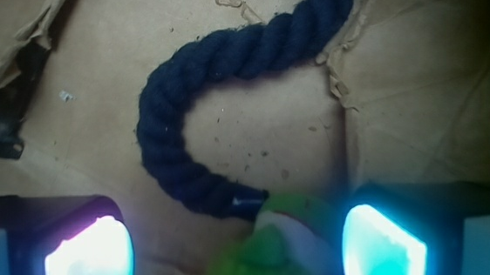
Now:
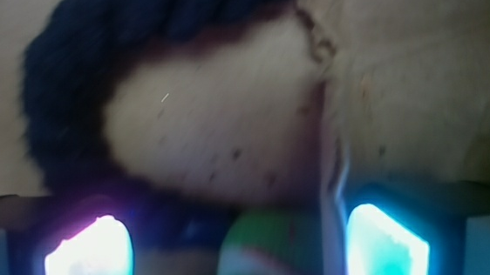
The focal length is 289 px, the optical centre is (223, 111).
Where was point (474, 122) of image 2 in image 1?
[432, 148]
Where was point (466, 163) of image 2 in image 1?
[426, 177]
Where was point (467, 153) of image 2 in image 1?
[427, 170]
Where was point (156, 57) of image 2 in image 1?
[220, 83]
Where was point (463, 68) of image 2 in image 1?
[425, 110]
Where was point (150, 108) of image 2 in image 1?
[212, 116]
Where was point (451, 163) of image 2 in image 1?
[415, 176]
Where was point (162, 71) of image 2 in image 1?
[223, 93]
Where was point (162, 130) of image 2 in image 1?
[218, 132]
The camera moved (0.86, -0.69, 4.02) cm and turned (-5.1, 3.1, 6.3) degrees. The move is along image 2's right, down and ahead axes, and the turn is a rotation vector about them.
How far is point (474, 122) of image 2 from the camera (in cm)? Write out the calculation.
Match in image 1: (432, 148)
Lens distortion: too large to triangulate
Depth ≈ 7.2 cm
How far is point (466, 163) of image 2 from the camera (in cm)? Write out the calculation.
Match in image 1: (426, 177)
Lens distortion: too large to triangulate
Depth ≈ 7.5 cm
